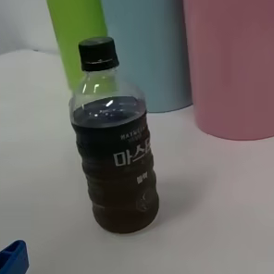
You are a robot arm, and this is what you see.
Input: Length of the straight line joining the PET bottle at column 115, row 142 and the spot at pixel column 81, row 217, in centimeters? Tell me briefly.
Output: Roughly 12.3 centimeters in a straight line.
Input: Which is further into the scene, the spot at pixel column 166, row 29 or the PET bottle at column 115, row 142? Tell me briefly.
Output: Farther: the spot at pixel column 166, row 29
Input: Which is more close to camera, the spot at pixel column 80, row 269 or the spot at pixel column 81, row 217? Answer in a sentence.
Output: It's the spot at pixel column 80, row 269.
